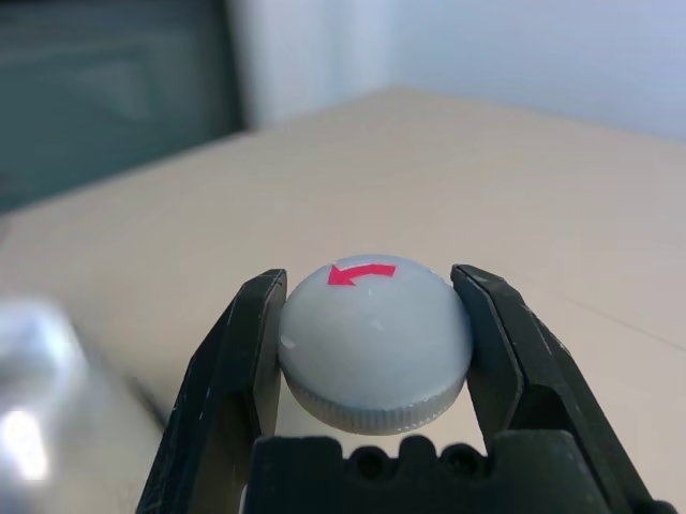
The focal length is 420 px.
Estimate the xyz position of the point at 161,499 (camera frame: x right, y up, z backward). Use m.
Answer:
(-0.025, -0.035, -0.061)

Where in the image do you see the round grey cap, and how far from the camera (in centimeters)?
(375,341), 10.2 centimeters

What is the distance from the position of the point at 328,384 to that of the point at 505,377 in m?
0.039

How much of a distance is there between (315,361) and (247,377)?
0.080 ft

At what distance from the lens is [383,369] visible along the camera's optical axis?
9.8 cm

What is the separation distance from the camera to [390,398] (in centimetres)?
9.6

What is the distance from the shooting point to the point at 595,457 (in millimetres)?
66

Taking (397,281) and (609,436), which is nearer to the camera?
(609,436)

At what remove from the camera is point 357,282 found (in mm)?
118

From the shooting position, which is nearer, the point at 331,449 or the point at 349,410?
the point at 331,449

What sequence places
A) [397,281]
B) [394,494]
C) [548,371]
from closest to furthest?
[394,494] < [548,371] < [397,281]

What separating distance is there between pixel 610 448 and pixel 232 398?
0.065 meters

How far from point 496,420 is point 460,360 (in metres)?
0.016

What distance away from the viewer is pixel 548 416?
3.10 inches

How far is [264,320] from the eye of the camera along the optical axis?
0.098 metres

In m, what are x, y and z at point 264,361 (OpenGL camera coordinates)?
(-0.016, -0.023, -0.092)

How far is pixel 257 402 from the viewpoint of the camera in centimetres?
8.4

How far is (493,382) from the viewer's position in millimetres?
93
